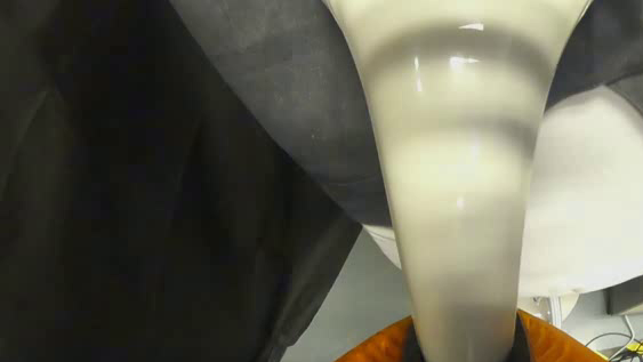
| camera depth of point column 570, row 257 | 265 mm |
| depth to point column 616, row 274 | 270 mm |
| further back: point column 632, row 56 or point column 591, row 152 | Point column 591, row 152 |
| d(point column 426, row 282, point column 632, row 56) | 168 mm |
